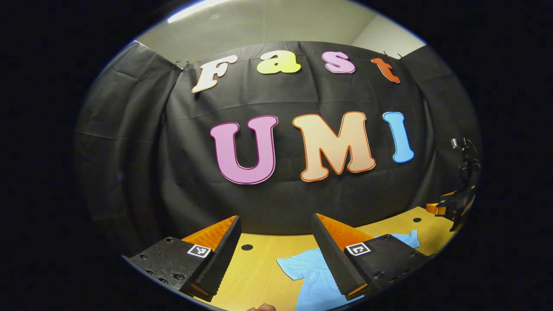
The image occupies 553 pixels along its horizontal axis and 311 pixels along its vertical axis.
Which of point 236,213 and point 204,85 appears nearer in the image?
point 236,213

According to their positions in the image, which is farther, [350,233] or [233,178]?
[233,178]

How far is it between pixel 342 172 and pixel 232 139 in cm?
48.0

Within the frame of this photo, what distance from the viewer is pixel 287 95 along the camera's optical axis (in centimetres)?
55.8

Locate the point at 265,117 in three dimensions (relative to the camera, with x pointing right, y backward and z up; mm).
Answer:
(-43, -533, 184)

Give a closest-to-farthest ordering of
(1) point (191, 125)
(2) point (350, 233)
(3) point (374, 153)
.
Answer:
(2) point (350, 233), (3) point (374, 153), (1) point (191, 125)

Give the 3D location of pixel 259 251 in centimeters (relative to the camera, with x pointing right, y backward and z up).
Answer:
(-7.0, -42.4, -42.1)

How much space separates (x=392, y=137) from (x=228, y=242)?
28.39 inches

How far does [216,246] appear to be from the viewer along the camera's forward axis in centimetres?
7.6

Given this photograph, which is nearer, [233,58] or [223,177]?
[223,177]

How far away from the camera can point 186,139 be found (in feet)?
1.871

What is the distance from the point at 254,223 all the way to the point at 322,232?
542 millimetres

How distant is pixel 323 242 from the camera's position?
0.093 meters

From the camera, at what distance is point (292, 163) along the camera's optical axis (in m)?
0.527

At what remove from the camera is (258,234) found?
55.9 centimetres

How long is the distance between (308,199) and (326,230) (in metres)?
0.450

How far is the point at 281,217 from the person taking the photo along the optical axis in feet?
1.770

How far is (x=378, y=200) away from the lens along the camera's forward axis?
1.572 feet

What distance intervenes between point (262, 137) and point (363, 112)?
1.560 feet

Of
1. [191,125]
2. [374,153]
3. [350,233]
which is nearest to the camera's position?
[350,233]

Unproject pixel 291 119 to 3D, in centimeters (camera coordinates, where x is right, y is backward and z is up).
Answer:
(6.1, -53.3, 17.1)

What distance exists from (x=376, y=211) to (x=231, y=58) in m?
1.335

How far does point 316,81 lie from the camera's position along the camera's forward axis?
56.7cm
